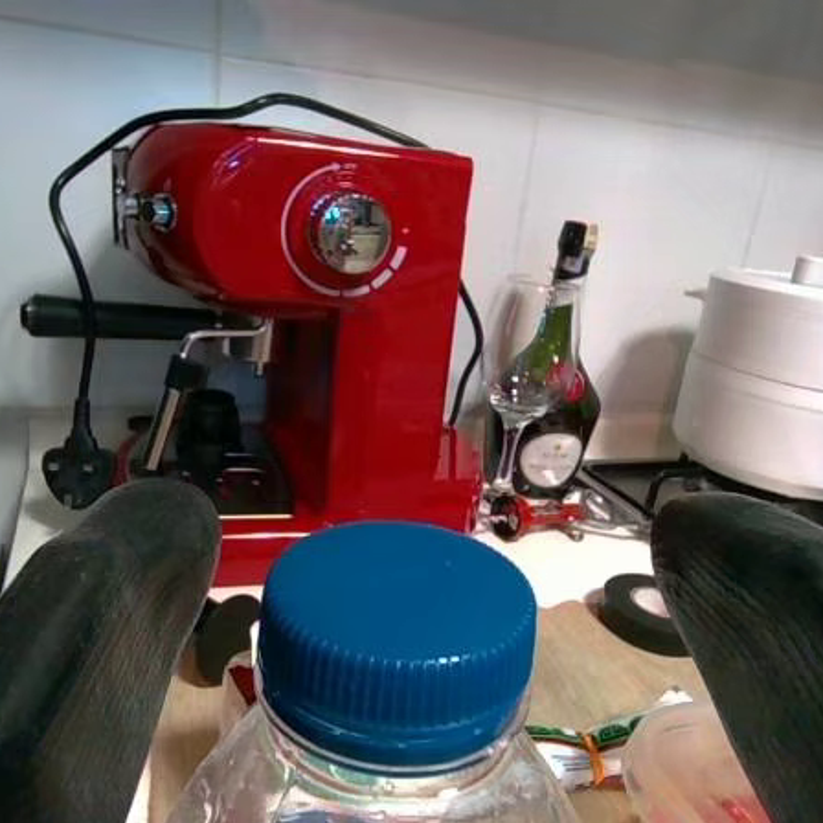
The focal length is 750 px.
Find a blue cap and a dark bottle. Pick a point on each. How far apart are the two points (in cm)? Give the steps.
Blue cap: at (399, 625), depth ≈ 7.4 cm
Dark bottle: at (550, 445), depth ≈ 64.7 cm
Offset in the image plane ≈ 14.7 cm
Depth offset = 64.7 - 7.4 = 57.3 cm
Total distance = √(offset in the image plane² + depth offset²) = √(14.7² + 57.3²) = 59.2 cm
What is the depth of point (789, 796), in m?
0.073
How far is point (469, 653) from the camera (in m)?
0.070
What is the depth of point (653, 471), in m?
0.731
